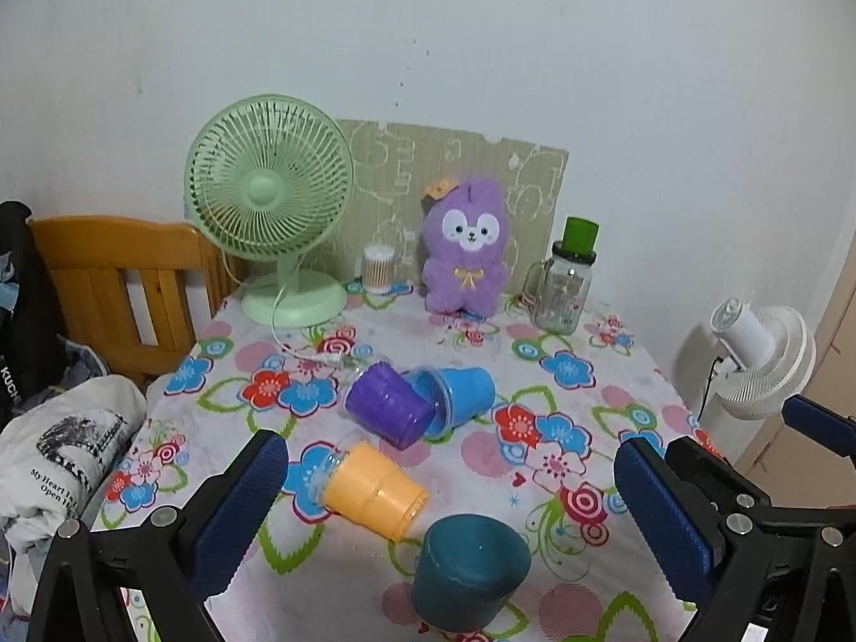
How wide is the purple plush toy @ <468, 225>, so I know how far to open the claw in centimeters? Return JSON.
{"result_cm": 12}
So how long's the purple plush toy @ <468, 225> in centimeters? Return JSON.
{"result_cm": 21}
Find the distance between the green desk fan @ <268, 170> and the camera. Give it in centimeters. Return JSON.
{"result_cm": 39}
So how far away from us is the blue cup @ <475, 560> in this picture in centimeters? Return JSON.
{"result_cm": 19}
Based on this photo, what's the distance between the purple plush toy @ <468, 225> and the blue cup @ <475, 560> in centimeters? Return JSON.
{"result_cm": 50}
